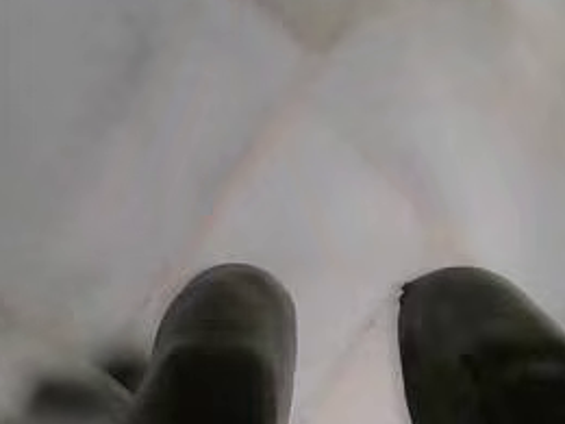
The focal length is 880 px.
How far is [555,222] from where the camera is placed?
680 millimetres

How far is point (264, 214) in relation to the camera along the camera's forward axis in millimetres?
652

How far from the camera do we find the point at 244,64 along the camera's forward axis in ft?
2.127

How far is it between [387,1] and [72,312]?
1.075 feet

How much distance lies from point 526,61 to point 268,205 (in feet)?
0.727

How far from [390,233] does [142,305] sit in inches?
7.58

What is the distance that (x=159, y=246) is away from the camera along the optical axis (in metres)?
0.643

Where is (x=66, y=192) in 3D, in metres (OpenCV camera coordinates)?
(-0.161, -0.015, 0.634)

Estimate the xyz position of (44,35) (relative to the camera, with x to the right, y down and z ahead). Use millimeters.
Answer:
(-175, -129, 631)

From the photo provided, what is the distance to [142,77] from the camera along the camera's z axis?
0.639 metres

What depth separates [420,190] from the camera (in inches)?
26.22

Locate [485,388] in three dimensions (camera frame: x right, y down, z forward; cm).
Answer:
(1.6, 1.4, 7.1)

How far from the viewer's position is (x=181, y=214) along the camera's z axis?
2.115ft

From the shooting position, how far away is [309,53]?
2.145ft

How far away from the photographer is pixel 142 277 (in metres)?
0.642
